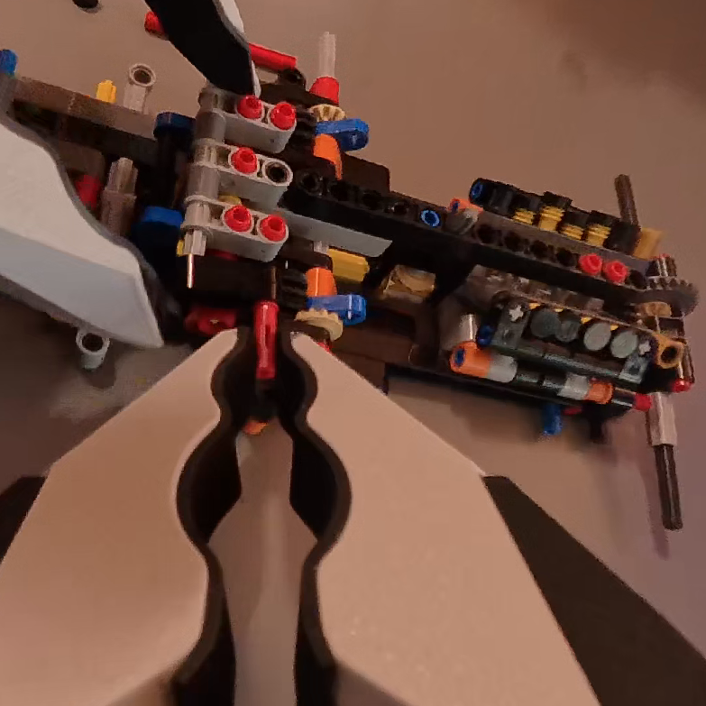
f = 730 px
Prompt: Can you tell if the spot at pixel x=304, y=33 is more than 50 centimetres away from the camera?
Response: no

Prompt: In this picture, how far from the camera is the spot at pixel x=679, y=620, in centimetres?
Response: 20.8 centimetres

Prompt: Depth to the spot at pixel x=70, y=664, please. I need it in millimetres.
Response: 65 millimetres

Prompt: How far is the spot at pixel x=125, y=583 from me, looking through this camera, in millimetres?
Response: 75 millimetres

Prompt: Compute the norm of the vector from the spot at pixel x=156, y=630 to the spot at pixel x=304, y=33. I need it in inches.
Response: 8.9 inches

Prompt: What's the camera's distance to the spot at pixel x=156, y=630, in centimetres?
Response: 7.0 centimetres

